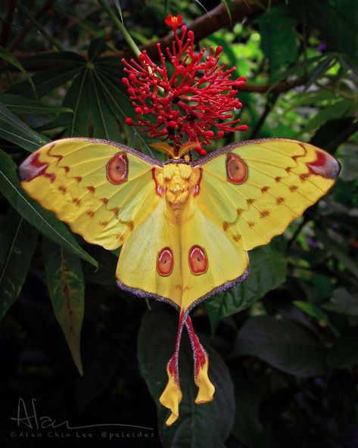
The maximum extent of the green leaf at (156,379) is roughly 9.8 centimeters.
The green leaf at (156,379) measures 5.0 centimeters across.
The vector from the red flower cluster at (184,92) to the large green leaf at (65,293) has a length of 13.1 centimeters.
The real width of the red flower cluster is roughly 6.3 centimeters.
